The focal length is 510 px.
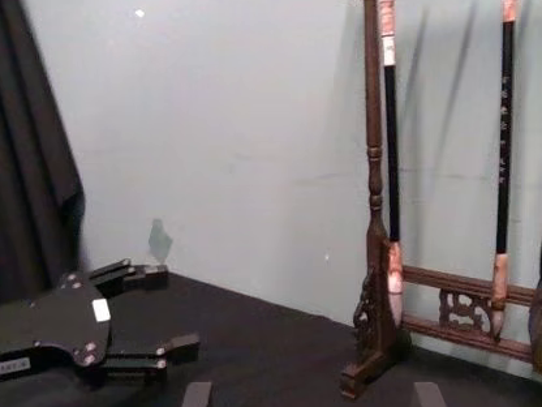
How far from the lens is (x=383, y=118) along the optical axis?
431 mm

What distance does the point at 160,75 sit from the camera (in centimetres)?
69.0

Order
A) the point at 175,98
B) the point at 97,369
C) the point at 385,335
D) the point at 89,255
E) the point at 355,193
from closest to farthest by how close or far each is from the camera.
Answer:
the point at 97,369, the point at 385,335, the point at 355,193, the point at 175,98, the point at 89,255

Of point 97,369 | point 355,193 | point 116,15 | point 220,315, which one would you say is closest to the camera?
point 97,369

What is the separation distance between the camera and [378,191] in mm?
411

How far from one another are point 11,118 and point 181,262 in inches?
15.24

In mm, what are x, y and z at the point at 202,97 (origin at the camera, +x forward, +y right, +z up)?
(644, -84, 130)

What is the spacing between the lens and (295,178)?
1.863 ft

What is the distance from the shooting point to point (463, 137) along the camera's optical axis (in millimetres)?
422

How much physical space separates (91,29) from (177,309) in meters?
0.437

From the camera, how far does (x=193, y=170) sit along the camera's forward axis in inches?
27.19

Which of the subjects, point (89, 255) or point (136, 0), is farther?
point (89, 255)

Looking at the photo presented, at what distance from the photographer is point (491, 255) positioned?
0.425m

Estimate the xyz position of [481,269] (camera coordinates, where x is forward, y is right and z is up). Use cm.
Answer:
(43.4, 18.2, -5.7)

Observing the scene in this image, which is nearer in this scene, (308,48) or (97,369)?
(97,369)

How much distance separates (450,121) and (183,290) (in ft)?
1.413

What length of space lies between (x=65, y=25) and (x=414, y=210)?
2.099ft

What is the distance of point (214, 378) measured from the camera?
473 millimetres

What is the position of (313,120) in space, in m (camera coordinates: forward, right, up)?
(0.534, 0.044, 0.085)

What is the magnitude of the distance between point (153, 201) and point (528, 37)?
1.814ft

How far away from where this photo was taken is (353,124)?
1.644ft

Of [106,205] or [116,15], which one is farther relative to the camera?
[106,205]

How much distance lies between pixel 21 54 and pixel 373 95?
706 mm
